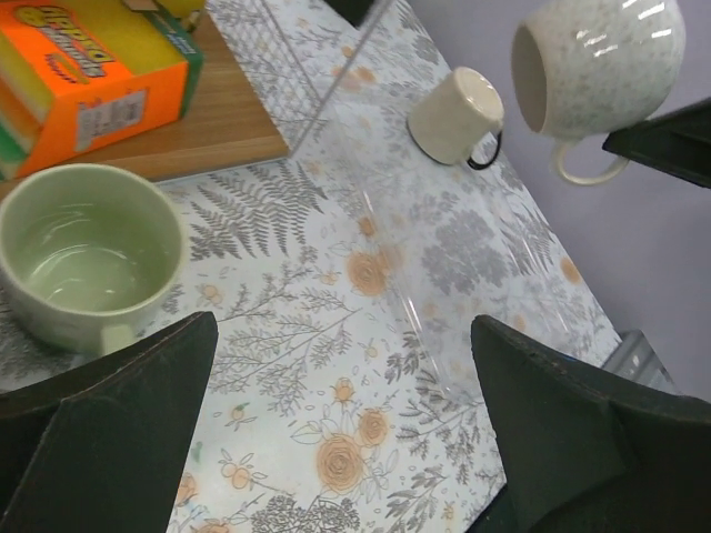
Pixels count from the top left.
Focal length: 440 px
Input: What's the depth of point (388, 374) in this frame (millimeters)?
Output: Looks like 387 mm.
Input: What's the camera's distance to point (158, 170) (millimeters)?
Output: Somewhere near 338 mm.
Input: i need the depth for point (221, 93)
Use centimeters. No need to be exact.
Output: Depth: 40 cm.
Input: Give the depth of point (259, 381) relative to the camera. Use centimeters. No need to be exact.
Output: 32 cm.
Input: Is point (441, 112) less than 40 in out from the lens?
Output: Yes
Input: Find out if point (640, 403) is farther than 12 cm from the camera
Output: No
